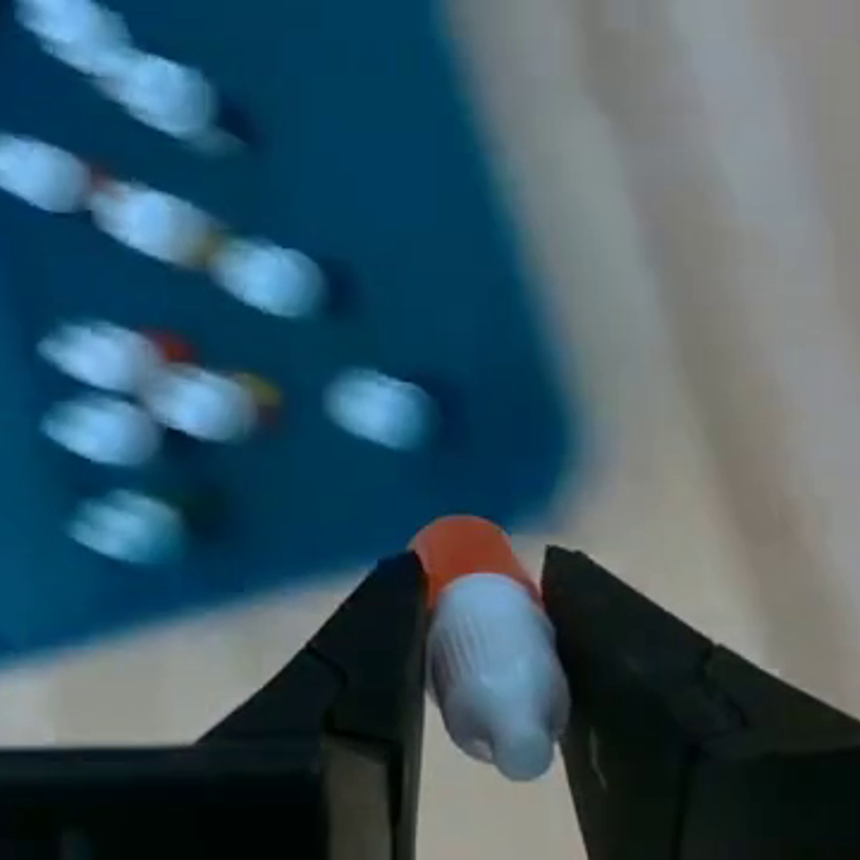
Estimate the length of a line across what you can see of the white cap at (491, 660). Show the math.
Real size ≈ 2.4 cm
Endpoints: (470, 577), (523, 780)
Size in the image = √((523 − 470)² + (780 − 577)²) = 210 px
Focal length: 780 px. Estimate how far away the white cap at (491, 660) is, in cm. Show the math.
Depth = focal length × real size ÷ size in the image = 780 × 2.4 ÷ 210 = 8.9 cm
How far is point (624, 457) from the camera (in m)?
0.22
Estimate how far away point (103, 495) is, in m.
0.26
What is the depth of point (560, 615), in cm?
8.9
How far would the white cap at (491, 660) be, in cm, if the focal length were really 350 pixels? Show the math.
Depth = focal length × real size ÷ size in the image = 350 × 2.4 ÷ 210 = 4.0 cm
